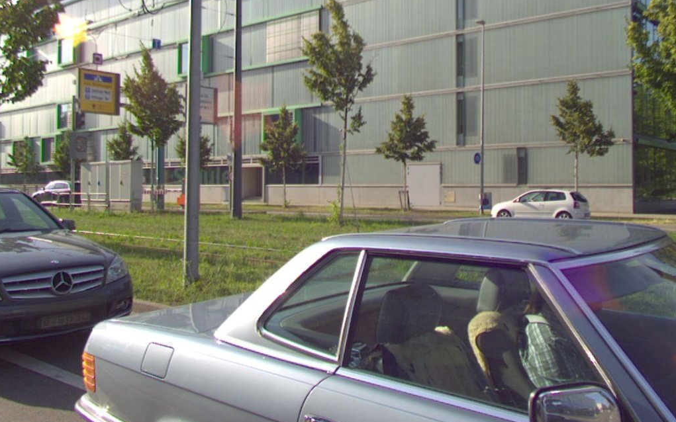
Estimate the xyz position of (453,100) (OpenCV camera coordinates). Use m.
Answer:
(7.39, -6.89, 42.01)

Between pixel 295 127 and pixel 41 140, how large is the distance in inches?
1749

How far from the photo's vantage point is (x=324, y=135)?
161 feet

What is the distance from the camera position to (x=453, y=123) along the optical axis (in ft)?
138

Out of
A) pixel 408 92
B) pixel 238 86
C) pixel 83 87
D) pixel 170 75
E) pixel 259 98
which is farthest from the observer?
pixel 170 75

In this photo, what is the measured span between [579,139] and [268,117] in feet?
87.5

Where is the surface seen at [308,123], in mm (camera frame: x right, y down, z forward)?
(-2290, -6491, 49858)

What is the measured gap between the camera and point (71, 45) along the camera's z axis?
233 ft

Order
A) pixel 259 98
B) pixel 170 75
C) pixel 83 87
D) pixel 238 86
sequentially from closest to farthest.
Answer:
pixel 238 86 < pixel 83 87 < pixel 259 98 < pixel 170 75

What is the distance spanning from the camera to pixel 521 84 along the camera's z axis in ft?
128

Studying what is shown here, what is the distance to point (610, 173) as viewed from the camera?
3612 cm

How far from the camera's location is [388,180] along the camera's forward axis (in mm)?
45423

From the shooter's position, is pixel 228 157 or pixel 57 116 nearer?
pixel 228 157

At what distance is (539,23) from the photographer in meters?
38.3

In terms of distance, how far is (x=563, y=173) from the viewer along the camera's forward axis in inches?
1487

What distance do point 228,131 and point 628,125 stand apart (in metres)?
32.2

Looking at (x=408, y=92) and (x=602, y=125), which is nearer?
(x=602, y=125)

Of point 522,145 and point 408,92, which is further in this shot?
point 408,92

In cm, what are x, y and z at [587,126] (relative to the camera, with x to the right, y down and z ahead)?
(1177, -393, 3136)

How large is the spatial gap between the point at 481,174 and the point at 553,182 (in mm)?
5510

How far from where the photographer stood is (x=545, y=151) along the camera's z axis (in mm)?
38404

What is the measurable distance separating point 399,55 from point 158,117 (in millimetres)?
22724

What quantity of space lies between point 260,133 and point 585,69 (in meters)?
25.2
